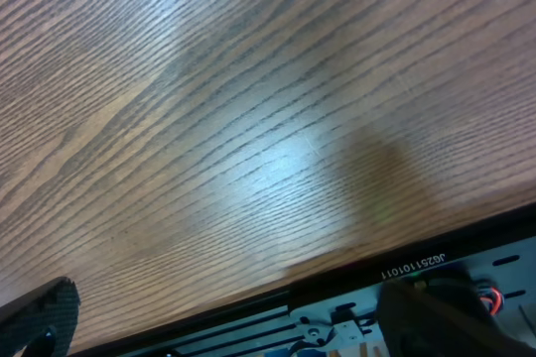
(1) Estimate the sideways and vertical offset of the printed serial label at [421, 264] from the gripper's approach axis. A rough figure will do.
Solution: 5 inches right; 3 inches down
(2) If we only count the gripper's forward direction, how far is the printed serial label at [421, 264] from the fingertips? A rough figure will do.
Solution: around 4 inches
